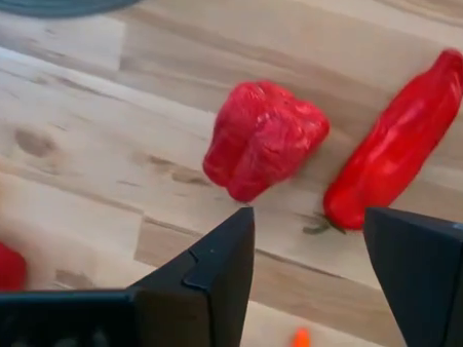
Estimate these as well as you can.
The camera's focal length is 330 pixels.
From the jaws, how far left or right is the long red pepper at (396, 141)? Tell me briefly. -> 6.0 cm to the right or so.
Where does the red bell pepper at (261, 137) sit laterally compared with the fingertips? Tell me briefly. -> 2.0 cm to the left, more or less.
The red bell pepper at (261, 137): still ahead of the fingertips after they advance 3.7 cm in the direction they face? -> yes
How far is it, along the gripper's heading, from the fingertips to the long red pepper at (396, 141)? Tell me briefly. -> Close to 9.7 cm.
